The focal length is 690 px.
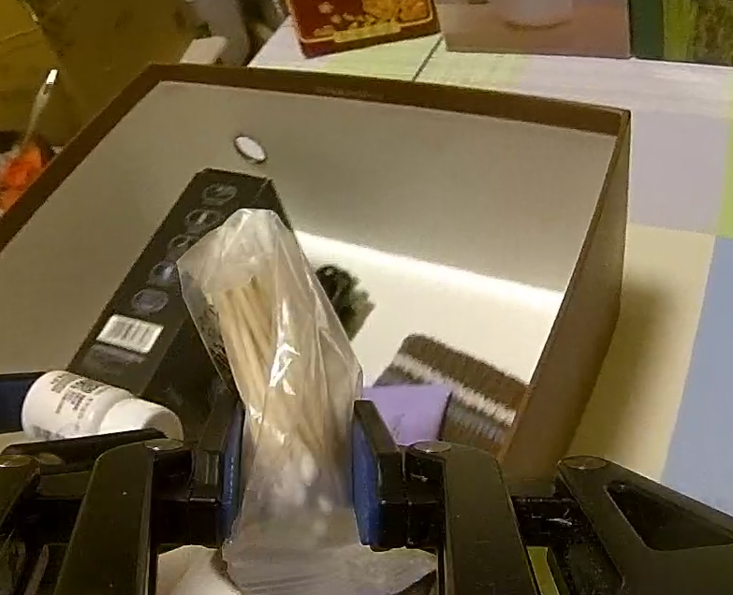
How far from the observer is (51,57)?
3.090 ft

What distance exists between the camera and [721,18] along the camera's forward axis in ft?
1.238

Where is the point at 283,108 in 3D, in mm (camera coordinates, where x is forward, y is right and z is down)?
(322, -39, -90)

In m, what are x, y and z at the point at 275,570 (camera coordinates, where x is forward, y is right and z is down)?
(0.126, -0.016, 0.052)

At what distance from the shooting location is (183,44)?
4.244 ft

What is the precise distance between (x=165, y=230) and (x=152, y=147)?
0.071 meters

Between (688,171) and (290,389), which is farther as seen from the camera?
(688,171)

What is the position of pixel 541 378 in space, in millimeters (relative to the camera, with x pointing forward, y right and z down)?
(183, 47, 22)

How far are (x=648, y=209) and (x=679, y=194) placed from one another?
0.022 m

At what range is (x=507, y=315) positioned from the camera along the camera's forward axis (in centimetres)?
33.4

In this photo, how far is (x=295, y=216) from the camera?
1.285 feet

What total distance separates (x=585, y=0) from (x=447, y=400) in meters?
0.282

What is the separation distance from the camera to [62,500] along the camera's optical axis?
8.2 cm

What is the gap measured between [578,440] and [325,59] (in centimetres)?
35.3

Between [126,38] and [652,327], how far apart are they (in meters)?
1.081

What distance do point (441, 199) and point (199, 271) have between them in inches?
7.68

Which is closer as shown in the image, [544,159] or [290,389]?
[290,389]

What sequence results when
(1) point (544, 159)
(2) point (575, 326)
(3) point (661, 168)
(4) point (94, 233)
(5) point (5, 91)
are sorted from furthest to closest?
(5) point (5, 91), (3) point (661, 168), (4) point (94, 233), (1) point (544, 159), (2) point (575, 326)

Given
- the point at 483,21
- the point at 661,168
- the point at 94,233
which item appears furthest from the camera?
the point at 483,21

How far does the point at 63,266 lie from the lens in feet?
1.067

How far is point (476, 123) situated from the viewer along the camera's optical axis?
274mm

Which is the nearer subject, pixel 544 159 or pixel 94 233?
pixel 544 159

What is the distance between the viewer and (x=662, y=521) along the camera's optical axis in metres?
0.079
